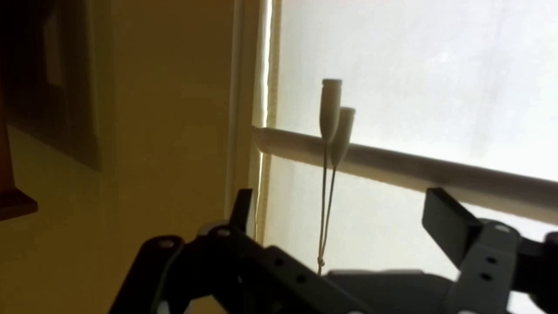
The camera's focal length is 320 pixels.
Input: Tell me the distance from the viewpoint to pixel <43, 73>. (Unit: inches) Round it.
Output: Roughly 17 inches.
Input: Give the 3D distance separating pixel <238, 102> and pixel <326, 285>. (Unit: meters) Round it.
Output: Roughly 0.16 meters.
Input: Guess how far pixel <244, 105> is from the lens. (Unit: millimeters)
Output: Roughly 214 millimeters.
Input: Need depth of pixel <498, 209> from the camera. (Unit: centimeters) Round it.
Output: Roughly 14 centimeters.
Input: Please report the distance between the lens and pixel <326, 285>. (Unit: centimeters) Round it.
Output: Roughly 8 centimeters.
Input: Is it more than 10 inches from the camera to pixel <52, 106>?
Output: Yes.
